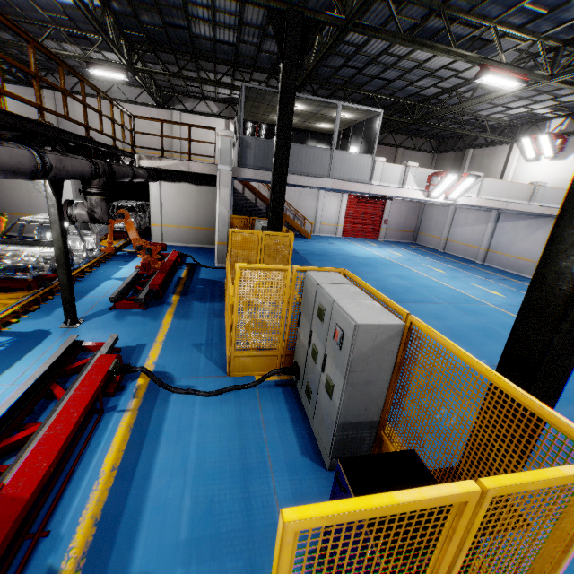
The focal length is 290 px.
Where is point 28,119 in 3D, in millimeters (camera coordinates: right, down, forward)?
(-4374, -2828, 4852)

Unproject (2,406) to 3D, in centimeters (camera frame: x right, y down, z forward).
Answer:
(-378, 159, 381)

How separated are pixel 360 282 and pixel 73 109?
2452 centimetres

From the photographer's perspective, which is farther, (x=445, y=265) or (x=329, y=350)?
(x=445, y=265)

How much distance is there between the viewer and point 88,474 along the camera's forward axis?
3471mm

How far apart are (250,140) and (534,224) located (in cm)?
1773

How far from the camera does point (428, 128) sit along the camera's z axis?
2220 centimetres

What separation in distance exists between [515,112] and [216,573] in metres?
23.5

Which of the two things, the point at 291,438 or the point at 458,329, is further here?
the point at 458,329

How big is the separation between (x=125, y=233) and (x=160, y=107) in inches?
425

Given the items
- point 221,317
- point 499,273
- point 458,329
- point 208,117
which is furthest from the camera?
point 208,117

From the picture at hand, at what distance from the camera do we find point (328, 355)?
153 inches

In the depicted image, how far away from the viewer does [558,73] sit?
962 centimetres

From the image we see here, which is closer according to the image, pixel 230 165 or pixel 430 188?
pixel 230 165

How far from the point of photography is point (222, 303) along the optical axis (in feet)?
29.0

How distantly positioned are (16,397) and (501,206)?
19678 millimetres

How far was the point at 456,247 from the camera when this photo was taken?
23281 mm

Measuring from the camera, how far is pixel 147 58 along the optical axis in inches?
588

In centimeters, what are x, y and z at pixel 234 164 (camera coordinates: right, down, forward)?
(-267, -624, 1462)

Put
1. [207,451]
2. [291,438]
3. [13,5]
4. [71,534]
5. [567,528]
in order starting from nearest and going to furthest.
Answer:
[567,528]
[71,534]
[207,451]
[291,438]
[13,5]

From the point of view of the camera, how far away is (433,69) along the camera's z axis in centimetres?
1257

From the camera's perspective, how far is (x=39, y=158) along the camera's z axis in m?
4.34

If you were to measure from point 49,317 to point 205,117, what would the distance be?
63.7ft
